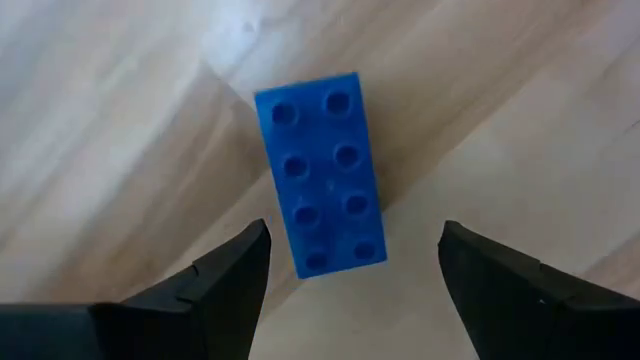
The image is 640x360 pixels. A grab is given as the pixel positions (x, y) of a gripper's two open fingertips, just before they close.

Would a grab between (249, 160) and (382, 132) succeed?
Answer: Yes

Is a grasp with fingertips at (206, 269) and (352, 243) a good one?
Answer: No

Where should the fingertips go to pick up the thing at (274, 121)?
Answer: [[248, 186], [394, 154]]

